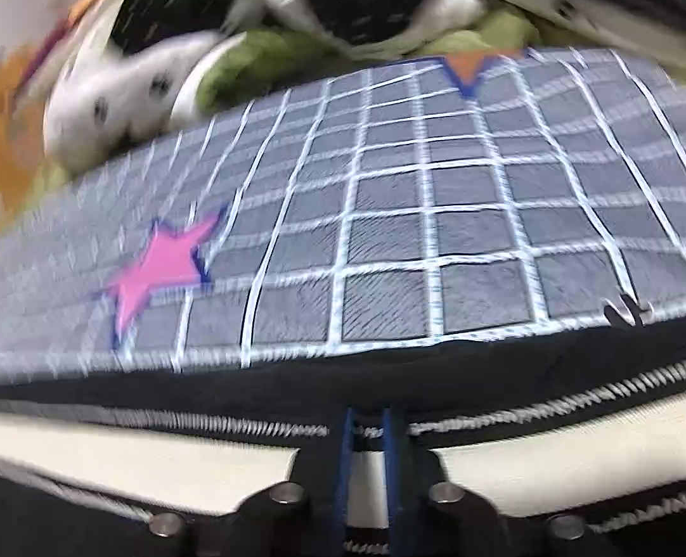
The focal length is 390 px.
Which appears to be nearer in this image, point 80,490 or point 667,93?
point 80,490

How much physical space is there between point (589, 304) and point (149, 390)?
18.2cm

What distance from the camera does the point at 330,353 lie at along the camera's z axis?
0.490 ft

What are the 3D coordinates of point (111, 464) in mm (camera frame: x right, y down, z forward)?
(-100, 75, 131)

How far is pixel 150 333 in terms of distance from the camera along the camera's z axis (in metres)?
0.194

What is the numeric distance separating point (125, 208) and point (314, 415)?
32.0cm

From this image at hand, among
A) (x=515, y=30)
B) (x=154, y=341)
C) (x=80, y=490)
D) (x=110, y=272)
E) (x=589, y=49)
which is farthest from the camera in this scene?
(x=515, y=30)

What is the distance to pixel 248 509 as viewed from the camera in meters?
0.069

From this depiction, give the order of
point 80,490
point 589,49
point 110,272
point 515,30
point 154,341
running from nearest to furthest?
point 80,490
point 154,341
point 110,272
point 589,49
point 515,30

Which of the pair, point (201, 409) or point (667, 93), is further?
point (667, 93)

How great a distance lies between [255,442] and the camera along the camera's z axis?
11.9 centimetres

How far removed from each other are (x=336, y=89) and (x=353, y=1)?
0.360 ft

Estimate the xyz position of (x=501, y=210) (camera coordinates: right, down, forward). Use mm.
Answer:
(78, -35, 182)

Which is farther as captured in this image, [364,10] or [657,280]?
[364,10]

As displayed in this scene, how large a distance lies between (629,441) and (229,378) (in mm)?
131

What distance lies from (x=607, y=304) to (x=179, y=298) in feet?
0.690

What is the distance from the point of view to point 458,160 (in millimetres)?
220

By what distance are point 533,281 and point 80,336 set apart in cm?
26.6

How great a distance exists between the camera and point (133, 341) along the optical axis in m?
0.195

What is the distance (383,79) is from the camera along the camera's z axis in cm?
33.2

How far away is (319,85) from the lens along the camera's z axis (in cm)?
36.7

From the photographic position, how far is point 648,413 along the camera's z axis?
7.9cm

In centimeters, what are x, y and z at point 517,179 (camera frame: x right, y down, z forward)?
(9.4, -5.7, 19.7)
